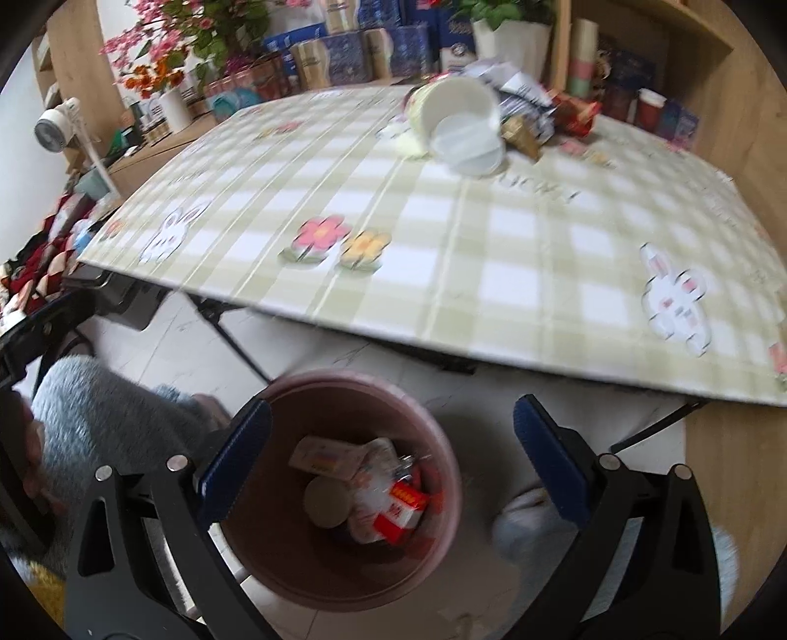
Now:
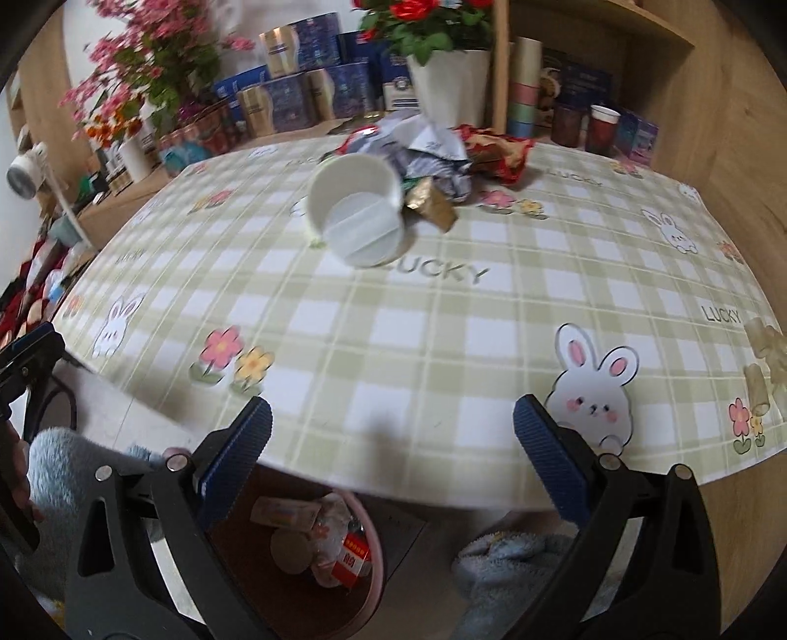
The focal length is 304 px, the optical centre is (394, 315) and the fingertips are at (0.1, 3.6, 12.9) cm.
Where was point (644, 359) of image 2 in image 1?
[709, 284]
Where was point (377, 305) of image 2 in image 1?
[490, 204]
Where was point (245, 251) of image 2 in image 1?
[333, 161]
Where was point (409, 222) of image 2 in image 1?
[506, 147]
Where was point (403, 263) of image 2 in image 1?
[504, 178]
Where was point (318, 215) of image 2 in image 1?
[429, 126]
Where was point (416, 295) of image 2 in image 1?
[523, 202]
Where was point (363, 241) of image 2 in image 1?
[473, 152]
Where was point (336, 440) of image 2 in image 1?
[472, 312]
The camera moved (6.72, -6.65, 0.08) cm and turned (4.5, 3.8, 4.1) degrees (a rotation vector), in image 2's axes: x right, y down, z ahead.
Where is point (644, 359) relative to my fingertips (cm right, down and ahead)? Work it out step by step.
Match in image 1: (709, 284)
Lens distortion: too large to triangulate
Estimated depth ≈ 17.5 cm
Right of the camera ≈ 19.6 cm
Down from the camera ≈ 3.4 cm
Offset = (right, down, depth) - fingertips = (19.6, 3.4, 17.5) - (0.1, 3.6, 12.9) = (19.5, -0.2, 4.6) cm
Between the fingers? no
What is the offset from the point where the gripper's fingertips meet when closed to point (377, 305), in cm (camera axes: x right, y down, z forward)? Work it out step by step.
Match in image 1: (490, 204)
Lens distortion: too large to triangulate
Estimated depth ≈ 23.0 cm
Right of the camera = (x - centre x) × depth / focal length = (377 - 394) × 23.0 / 304 = -1.3 cm
Down from the camera = (y - centre y) × depth / focal length = (305 - 315) × 23.0 / 304 = -0.8 cm
Offset = (right, down, depth) - fingertips = (-1.3, -0.8, 23.0) - (0.1, 3.6, 12.9) = (-1.4, -4.4, 10.1) cm
Between the fingers? no
